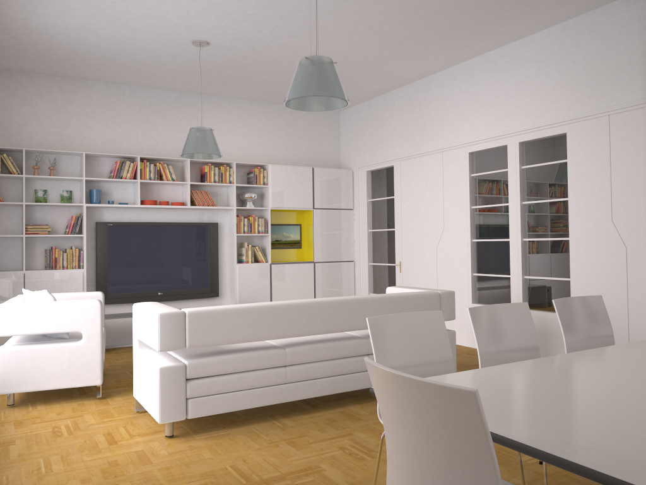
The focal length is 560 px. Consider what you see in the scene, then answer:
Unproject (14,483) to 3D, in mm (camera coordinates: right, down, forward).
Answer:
(-1687, 1382, 3063)

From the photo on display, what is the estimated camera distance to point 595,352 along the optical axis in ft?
9.14

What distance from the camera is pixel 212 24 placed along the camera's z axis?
5624 millimetres

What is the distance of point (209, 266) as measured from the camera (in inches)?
315

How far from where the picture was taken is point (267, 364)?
159 inches

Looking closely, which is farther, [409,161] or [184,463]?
[409,161]

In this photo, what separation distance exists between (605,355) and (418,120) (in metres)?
5.35

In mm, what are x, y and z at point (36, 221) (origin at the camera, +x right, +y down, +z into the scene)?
(-3573, -110, 6986)

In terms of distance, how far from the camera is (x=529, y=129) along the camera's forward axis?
600cm

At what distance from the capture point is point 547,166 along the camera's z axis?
590cm

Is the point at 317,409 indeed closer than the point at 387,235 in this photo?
Yes

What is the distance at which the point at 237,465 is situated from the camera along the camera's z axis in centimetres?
327

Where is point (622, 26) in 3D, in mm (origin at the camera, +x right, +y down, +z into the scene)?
(2756, -1882, 5150)

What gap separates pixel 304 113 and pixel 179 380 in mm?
6107

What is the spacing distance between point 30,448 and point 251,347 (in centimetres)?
156

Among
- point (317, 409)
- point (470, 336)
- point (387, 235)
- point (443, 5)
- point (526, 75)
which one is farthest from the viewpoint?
point (387, 235)

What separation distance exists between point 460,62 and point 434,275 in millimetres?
2715

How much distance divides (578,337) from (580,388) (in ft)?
4.60

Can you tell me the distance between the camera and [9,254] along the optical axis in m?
6.83

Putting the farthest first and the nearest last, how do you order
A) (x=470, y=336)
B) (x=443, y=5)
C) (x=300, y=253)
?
(x=300, y=253), (x=470, y=336), (x=443, y=5)

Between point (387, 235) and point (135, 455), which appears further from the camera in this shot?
point (387, 235)

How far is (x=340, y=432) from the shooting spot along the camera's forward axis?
3801mm

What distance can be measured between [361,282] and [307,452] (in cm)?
544
